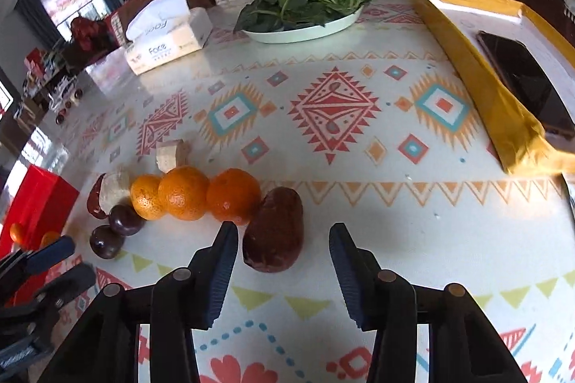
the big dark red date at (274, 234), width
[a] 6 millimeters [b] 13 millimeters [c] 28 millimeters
c
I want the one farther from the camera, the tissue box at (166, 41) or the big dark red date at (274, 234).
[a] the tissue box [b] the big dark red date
a
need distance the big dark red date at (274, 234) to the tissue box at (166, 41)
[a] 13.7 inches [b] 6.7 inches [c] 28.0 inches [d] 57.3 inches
a
